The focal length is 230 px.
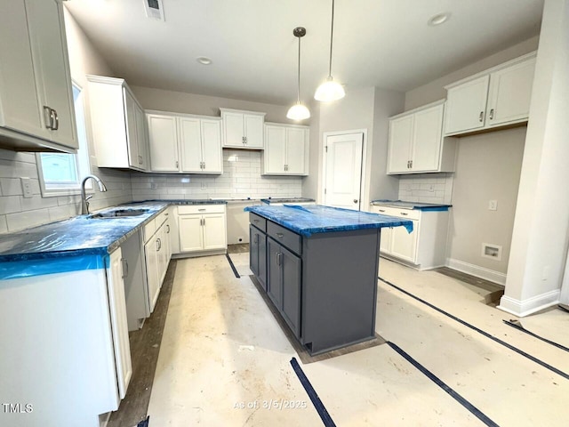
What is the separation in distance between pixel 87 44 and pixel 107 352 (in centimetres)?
312

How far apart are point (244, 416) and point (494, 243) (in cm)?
338

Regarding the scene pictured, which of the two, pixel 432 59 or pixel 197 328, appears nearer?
pixel 197 328

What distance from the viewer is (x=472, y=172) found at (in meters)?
3.04

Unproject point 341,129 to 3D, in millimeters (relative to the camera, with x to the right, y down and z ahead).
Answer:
(1012, -1482, 4027)

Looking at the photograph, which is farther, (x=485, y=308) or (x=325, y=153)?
(x=325, y=153)

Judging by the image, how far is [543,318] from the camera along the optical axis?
2111mm

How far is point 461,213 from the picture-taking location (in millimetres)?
3199

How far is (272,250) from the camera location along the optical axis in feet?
6.95

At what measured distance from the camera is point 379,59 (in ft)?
9.55

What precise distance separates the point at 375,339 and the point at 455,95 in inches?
120

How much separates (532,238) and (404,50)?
2416mm

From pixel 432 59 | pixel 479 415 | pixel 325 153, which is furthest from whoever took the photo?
pixel 325 153

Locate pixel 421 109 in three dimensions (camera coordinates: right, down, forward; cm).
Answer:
(199, -150, 331)

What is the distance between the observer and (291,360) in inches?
62.6

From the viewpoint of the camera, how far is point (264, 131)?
4.25 meters

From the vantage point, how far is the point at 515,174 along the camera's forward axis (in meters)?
2.65

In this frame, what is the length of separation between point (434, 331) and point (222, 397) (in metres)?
1.71

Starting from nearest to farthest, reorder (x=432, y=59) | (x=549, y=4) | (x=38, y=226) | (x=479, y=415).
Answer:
(x=479, y=415) → (x=38, y=226) → (x=549, y=4) → (x=432, y=59)

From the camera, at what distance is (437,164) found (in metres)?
3.18

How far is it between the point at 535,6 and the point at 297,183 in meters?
3.70

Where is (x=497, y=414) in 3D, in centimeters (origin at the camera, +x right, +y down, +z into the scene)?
(112, 106, 121)

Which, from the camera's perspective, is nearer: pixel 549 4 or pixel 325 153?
pixel 549 4
